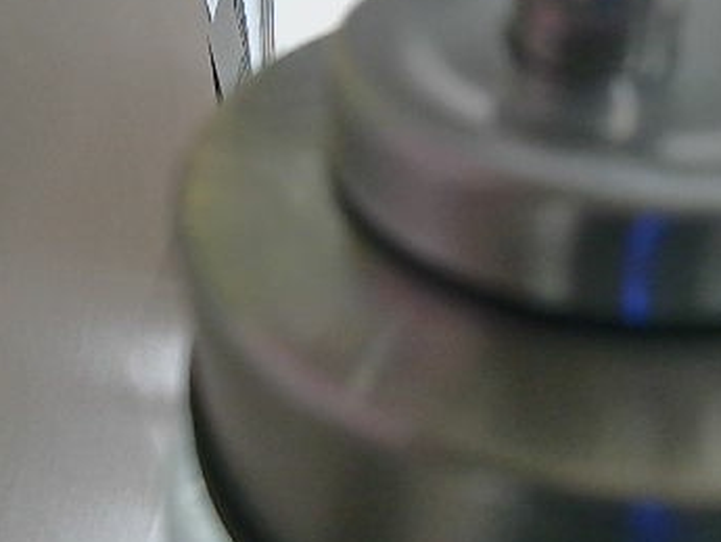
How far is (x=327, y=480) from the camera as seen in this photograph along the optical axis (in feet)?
0.441

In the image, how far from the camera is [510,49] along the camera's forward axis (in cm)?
15.5

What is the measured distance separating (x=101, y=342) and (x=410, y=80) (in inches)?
18.47

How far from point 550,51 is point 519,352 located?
0.049 meters

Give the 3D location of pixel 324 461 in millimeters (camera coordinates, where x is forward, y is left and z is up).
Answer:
(132, 5, -26)

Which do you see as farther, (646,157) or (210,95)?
(210,95)

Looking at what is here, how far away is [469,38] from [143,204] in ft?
1.614

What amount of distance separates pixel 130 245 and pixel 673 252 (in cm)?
51.4

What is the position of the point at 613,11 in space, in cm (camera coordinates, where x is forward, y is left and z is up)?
(14.2, -3.8, 3.9)

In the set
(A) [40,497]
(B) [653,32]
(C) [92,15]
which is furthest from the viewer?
(A) [40,497]

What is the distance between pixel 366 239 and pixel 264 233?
0.016m

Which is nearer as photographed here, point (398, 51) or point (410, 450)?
point (410, 450)

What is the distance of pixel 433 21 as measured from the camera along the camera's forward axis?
164 mm

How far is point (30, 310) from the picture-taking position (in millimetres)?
474

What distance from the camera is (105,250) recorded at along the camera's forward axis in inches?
22.30

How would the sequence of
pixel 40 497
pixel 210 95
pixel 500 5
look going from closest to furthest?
pixel 500 5 < pixel 40 497 < pixel 210 95

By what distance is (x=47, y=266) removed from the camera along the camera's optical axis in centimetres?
48.5

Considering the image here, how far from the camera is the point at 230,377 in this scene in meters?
0.140

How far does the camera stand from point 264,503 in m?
0.147

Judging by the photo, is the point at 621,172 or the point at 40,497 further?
the point at 40,497

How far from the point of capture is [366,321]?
0.449 feet

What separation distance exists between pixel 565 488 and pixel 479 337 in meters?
0.025

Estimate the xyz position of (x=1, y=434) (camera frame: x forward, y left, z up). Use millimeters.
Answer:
(461, 166, -75)
